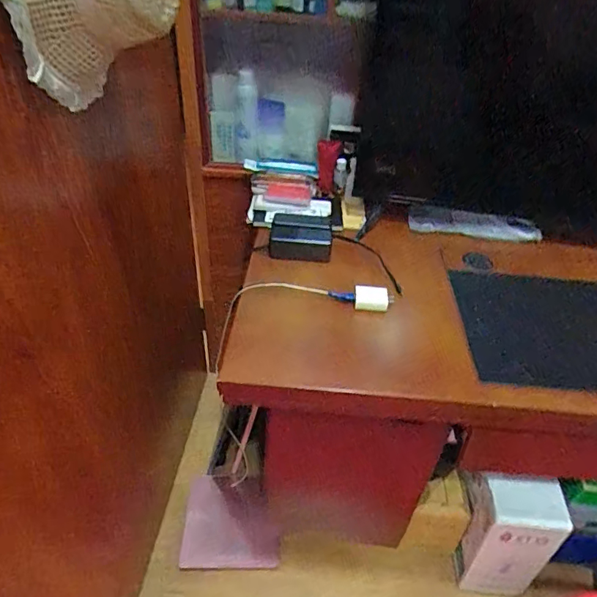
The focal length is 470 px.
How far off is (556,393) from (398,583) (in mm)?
709

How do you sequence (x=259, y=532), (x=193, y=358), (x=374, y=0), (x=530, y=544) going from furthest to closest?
(x=193, y=358) > (x=259, y=532) > (x=530, y=544) > (x=374, y=0)

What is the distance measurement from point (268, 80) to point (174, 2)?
485mm

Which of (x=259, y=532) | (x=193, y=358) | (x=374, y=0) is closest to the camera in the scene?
(x=374, y=0)

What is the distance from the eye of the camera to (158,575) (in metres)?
1.164

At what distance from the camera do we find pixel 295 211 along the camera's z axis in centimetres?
104.1

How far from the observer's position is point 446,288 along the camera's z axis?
3.302 feet

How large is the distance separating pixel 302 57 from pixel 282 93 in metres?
0.095

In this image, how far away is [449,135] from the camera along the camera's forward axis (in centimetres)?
101.8

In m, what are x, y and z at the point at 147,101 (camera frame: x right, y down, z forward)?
(-0.260, -0.339, 0.815)

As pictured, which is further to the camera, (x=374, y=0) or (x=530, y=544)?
(x=530, y=544)

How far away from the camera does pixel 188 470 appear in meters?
1.579

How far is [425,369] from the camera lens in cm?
108.6

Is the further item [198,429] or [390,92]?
[198,429]

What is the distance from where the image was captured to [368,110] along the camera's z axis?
1.033 metres

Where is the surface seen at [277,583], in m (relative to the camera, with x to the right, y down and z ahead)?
(-0.051, 0.695, 1.154)

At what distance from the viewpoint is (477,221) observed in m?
1.047

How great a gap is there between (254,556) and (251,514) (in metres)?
0.099

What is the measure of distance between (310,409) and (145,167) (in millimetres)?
565

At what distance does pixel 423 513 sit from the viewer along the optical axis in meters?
1.103

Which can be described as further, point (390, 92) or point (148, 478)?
point (148, 478)

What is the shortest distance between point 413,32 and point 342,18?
14.3 cm

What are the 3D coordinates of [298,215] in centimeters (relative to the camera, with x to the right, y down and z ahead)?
(0.1, -18.1, 102.9)
